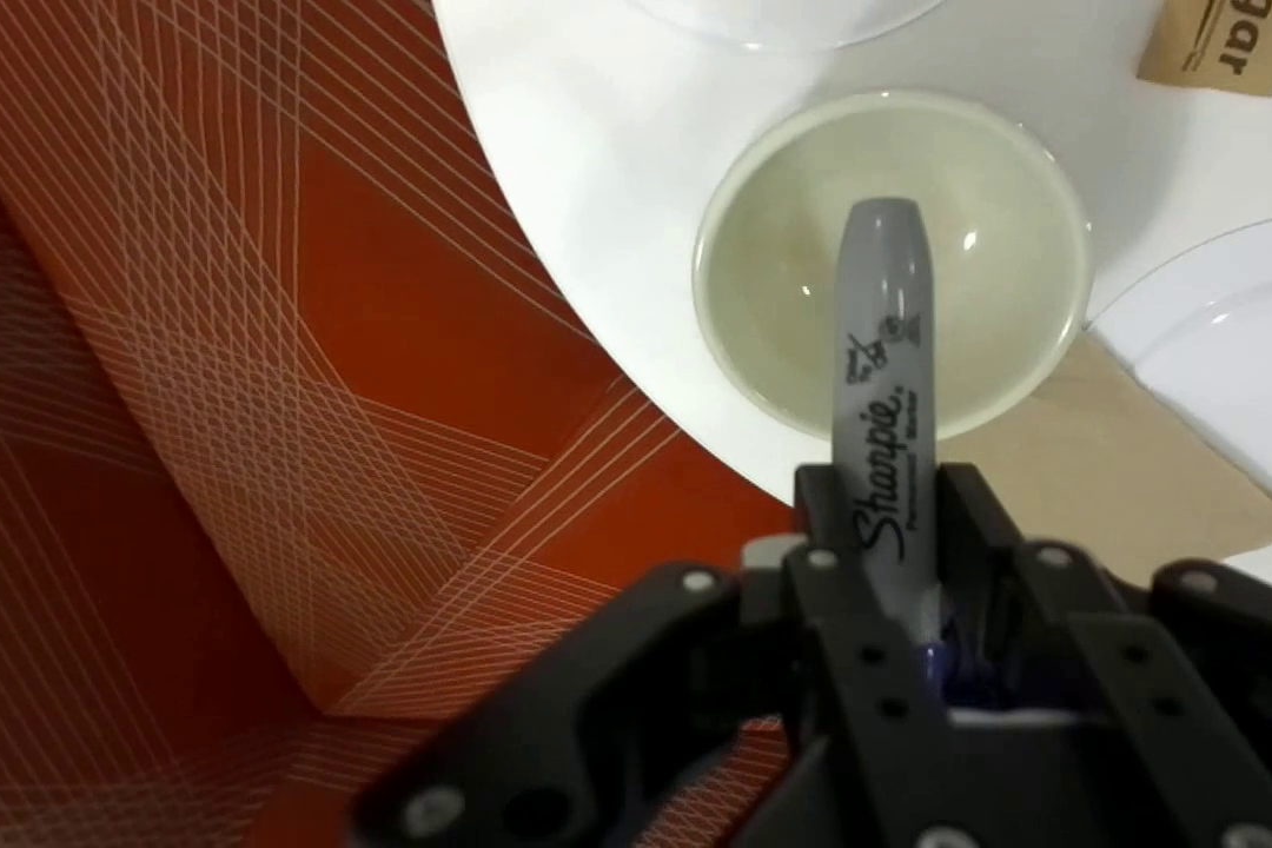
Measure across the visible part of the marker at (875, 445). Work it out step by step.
Real size ≈ 2.0 cm
Edges: (831, 448), (935, 443)
Apparent size = sqrt((935 - 831)^2 + (448 - 443)^2) = 104 px
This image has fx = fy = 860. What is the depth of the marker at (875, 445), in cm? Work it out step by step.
Depth = focal length * real size / apparent size = 860 * 2.0 / 104 = 16.5 cm
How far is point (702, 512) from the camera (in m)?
0.76
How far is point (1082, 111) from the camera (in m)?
0.30
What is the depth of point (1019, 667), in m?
0.12
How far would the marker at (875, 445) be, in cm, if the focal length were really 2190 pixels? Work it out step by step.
Depth = focal length * real size / apparent size = 2190 * 2.0 / 104 = 42.1 cm
